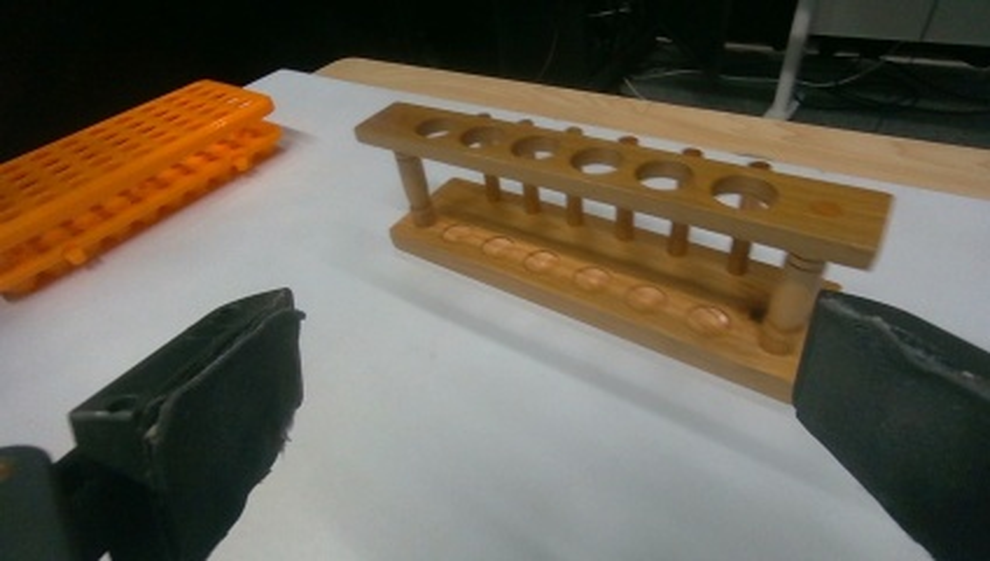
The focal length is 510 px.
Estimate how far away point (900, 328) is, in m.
0.069
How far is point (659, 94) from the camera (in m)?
1.799
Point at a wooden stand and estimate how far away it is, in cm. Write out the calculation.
Position in the image: (713, 307)
Opposite edges: (586, 320), (630, 141)
Apparent size = sqrt((630 - 586)^2 + (320 - 141)^2) = 184 px
Real size: about 8.9 cm
Depth = focal length * real size / apparent size = 510 * 8.9 / 184 = 24.7 cm
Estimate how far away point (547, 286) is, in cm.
26.6
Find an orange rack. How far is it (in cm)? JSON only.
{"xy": [92, 188], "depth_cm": 35.6}
